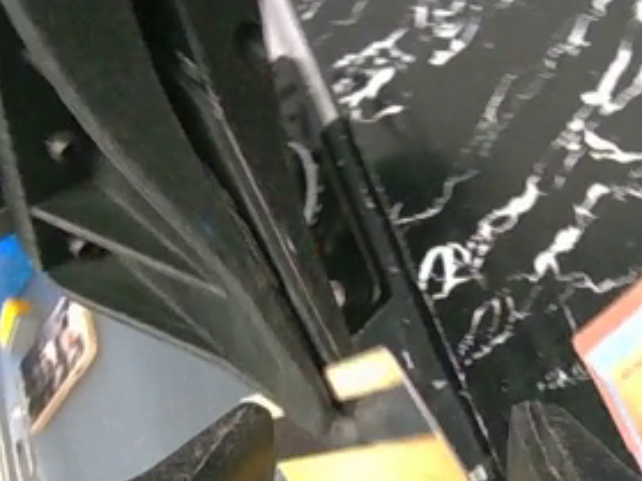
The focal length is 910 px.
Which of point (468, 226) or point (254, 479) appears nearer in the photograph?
point (254, 479)

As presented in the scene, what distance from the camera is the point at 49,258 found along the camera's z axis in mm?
216

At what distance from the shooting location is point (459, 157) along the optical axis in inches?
18.76

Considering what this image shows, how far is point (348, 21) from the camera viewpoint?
56.9 centimetres

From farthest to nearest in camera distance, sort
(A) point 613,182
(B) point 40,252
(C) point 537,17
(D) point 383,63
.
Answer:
1. (D) point 383,63
2. (C) point 537,17
3. (A) point 613,182
4. (B) point 40,252

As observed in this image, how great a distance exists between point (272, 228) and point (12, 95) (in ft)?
0.18

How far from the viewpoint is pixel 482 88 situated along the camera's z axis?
18.48 inches

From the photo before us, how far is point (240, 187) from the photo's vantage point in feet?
0.62

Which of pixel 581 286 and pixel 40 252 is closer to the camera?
pixel 40 252

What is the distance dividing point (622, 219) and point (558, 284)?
44 mm

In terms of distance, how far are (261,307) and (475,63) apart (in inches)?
12.75

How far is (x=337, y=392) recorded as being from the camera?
0.19 m

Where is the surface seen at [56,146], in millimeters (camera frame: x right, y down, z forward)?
(-54, -19, 196)

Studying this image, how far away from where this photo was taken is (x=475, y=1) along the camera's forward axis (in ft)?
1.58

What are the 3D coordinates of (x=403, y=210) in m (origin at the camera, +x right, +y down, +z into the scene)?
(0.047, -0.016, 0.507)

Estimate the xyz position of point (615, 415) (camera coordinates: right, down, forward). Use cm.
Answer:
(12.4, 7.4, 36.8)

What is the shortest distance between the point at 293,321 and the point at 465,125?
0.31 m

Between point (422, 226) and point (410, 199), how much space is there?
0.062 feet

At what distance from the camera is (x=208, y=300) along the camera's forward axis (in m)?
0.20

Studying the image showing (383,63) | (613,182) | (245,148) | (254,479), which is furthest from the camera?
(383,63)

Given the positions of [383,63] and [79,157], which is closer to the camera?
[79,157]

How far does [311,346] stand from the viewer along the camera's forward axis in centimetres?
19.2

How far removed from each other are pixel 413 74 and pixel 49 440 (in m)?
0.54
